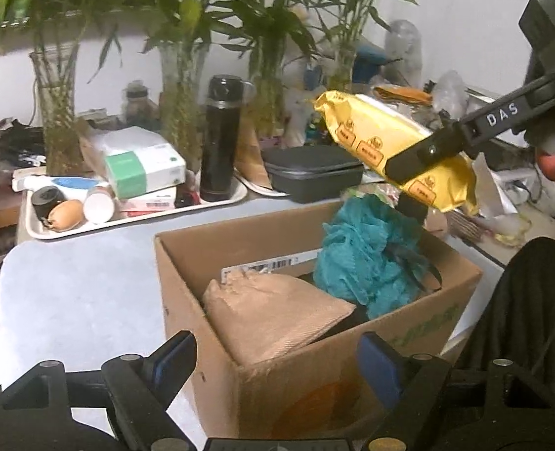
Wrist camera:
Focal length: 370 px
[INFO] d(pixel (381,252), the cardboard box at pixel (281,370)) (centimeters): 16
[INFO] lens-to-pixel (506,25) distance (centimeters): 109
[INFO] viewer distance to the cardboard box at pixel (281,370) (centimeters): 20
